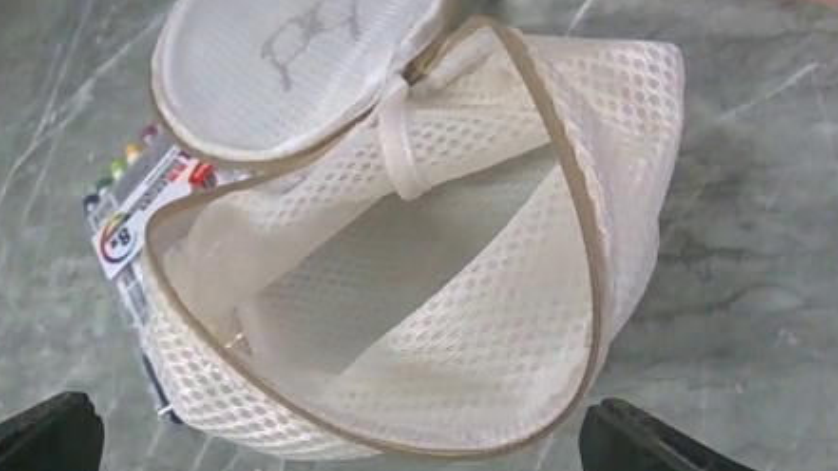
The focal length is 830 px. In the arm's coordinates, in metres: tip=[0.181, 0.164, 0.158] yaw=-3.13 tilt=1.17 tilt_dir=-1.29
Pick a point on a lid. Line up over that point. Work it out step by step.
Lid: pixel (306, 14)
Spot straight below the gripper: (486, 437)
Error right in the image ~ -0.117 m
Error up in the image ~ 0.197 m
Image right, in the arm's axes = (cos(yaw), sin(yaw)) = (cos(-3.13), sin(-3.13)) = (-1.000, -0.012)
Image up, in the arm's axes = (-sin(yaw), cos(yaw)) = (0.012, -1.000)
Move = error right * image right + error up * image up = -0.117 * (-1.000, -0.012) + 0.197 * (0.012, -1.000) = (0.119, -0.196) m
Target = tip + move = (0.181, 0.164) + (0.119, -0.196) = (0.300, -0.032) m
Distance to move = sqrt(0.119**2 + (-0.196)**2) = 0.229 m
Lined up before the move (within 0.02 m)? 0.229 >= 0.02, so no
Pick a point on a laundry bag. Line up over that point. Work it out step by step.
Laundry bag: pixel (398, 283)
Spot straight below the gripper: (486, 437)
Error right in the image ~ -0.069 m
Error up in the image ~ 0.065 m
Image right, in the arm's axes = (cos(yaw), sin(yaw)) = (cos(-3.13), sin(-3.13)) = (-1.000, -0.012)
Image up, in the arm's axes = (-sin(yaw), cos(yaw)) = (0.012, -1.000)
Move = error right * image right + error up * image up = -0.069 * (-1.000, -0.012) + 0.065 * (0.012, -1.000) = (0.070, -0.064) m
Target = tip + move = (0.181, 0.164) + (0.070, -0.064) = (0.251, 0.100) m
Distance to move = sqrt(0.070**2 + (-0.064)**2) = 0.095 m
Lined up before the move (within 0.02 m)? 0.095 >= 0.02, so no
